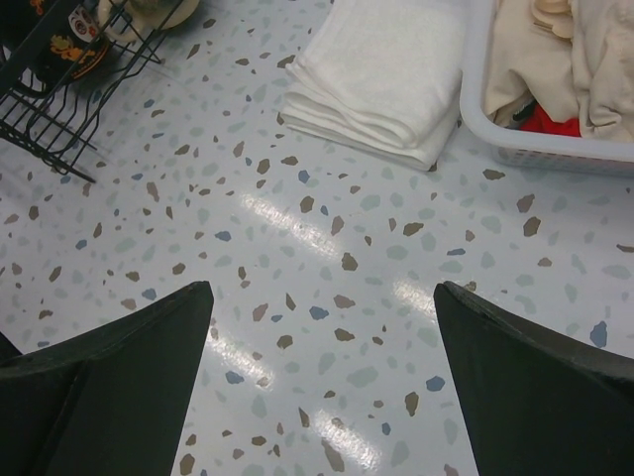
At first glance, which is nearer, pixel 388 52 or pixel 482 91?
pixel 482 91

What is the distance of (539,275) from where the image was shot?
338mm

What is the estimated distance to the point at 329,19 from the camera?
1.428 feet

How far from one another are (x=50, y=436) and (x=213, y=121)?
17.73 inches

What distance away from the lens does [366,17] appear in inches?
16.47

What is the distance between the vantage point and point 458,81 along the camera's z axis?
37.2 centimetres

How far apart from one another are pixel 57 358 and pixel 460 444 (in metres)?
0.32

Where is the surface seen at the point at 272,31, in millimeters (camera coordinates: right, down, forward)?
(-65, -267, 487)

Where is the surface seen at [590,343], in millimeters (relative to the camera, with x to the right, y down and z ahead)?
(217, 81, 315)

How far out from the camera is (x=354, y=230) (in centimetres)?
38.9

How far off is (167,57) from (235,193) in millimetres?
239

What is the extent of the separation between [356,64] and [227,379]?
344 millimetres

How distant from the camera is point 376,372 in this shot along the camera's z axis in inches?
13.64

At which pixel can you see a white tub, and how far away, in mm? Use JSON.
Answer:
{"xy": [535, 148], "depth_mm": 266}

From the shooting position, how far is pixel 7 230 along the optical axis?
0.50 metres

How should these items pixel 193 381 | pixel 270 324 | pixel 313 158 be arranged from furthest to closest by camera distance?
1. pixel 313 158
2. pixel 270 324
3. pixel 193 381

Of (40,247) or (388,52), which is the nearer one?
(388,52)

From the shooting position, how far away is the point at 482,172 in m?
0.38

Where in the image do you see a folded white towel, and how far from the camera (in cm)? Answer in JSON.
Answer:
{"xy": [381, 74], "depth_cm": 39.4}
